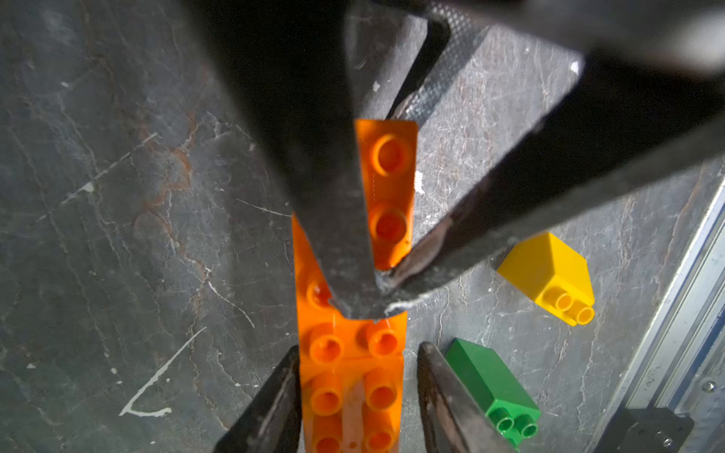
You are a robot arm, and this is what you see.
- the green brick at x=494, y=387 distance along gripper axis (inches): 0.7
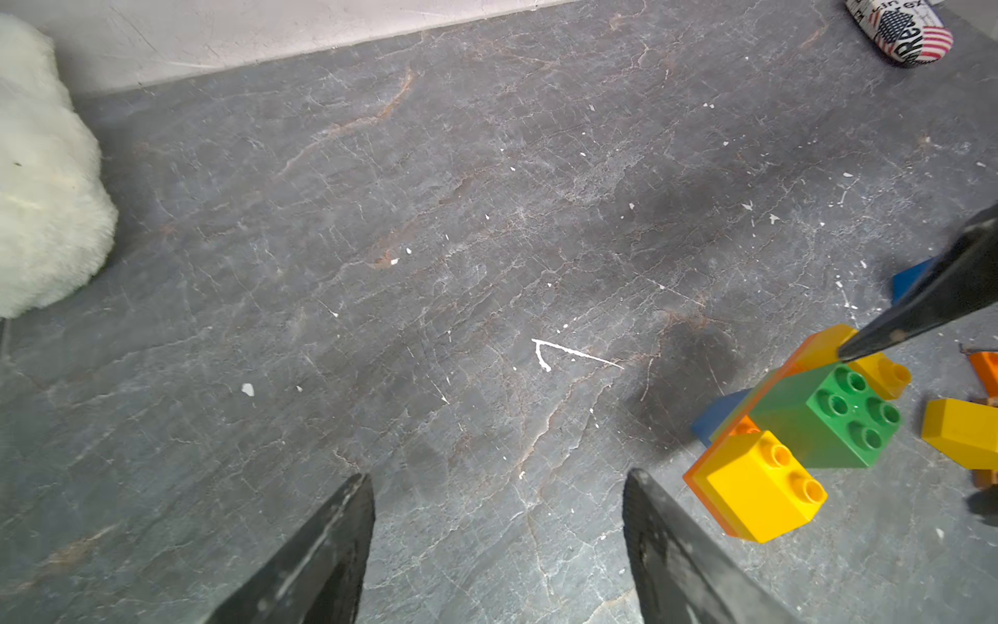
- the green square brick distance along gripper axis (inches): 1.8
